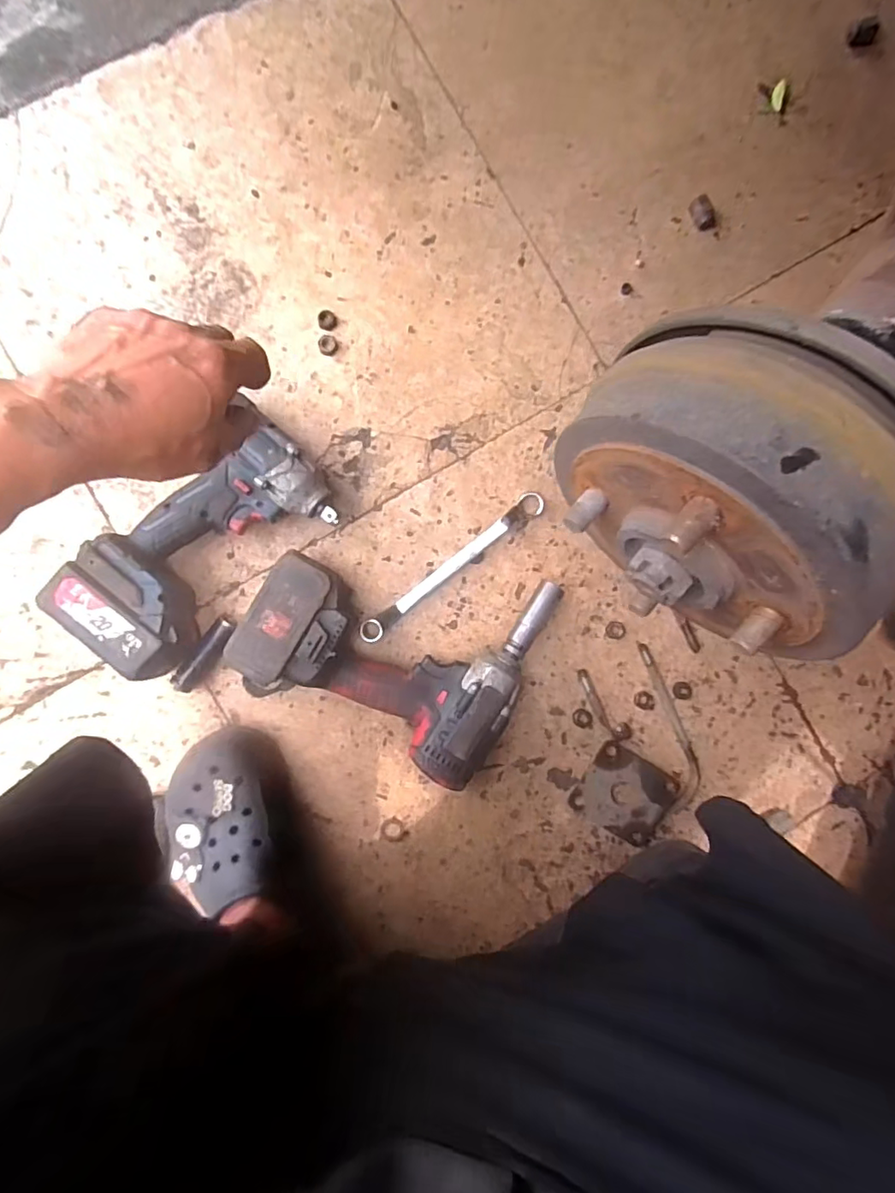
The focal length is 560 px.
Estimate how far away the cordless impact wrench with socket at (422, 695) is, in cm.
50.9
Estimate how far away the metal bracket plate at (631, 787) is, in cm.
55.3
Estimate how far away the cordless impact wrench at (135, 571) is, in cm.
49.8
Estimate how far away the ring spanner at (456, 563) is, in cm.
54.3
